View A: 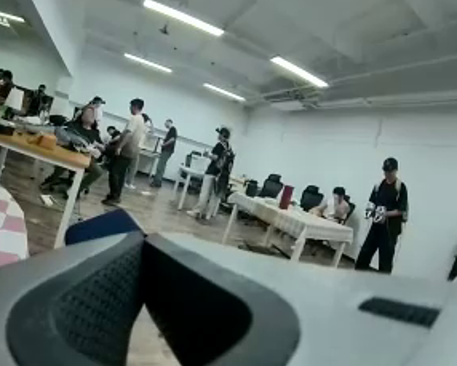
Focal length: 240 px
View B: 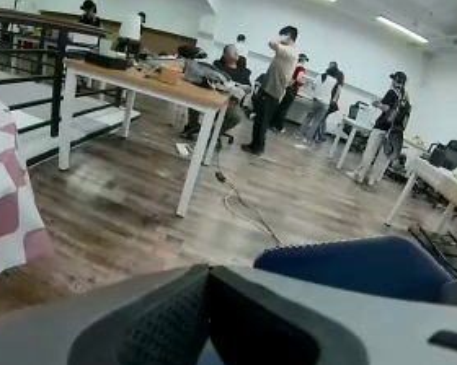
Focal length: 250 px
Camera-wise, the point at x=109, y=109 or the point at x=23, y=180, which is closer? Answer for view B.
the point at x=23, y=180
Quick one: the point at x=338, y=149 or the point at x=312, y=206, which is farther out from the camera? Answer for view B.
the point at x=338, y=149
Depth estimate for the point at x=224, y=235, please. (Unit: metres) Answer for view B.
approx. 1.52 m
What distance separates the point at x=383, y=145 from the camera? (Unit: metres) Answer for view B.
approx. 3.29 m
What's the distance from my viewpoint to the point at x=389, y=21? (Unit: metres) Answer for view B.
approx. 3.93 m
